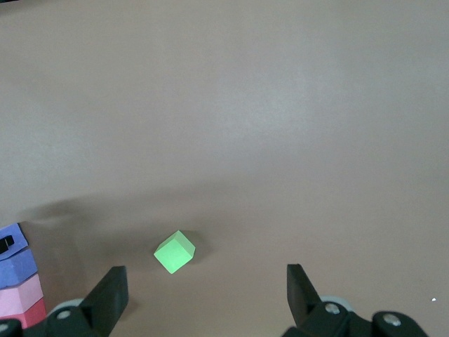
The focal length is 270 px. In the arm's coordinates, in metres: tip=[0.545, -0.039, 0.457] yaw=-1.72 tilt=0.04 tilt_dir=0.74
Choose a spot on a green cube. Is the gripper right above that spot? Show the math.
Green cube: pixel (173, 253)
Going straight down, the gripper lands at: (226, 178)
Offset right in the picture ≈ -0.113 m
Offset up in the picture ≈ -0.154 m
Picture right, in the arm's axes = (cos(yaw), sin(yaw)) = (cos(-1.72), sin(-1.72)) = (-0.149, -0.989)
Picture up, in the arm's axes = (-sin(yaw), cos(yaw)) = (0.989, -0.149)
Move = offset right · picture right + offset up · picture up = -0.113 · (-0.149, -0.989) + (-0.154) · (0.989, -0.149) = (-0.135, 0.135) m
Goal = tip + move = (0.545, -0.039) + (-0.135, 0.135) = (0.410, 0.096) m
Length of the move = √((-0.135)² + 0.135²) = 0.191 m
Lined up (within 0.02 m)? 0.191 ≥ 0.02, so no
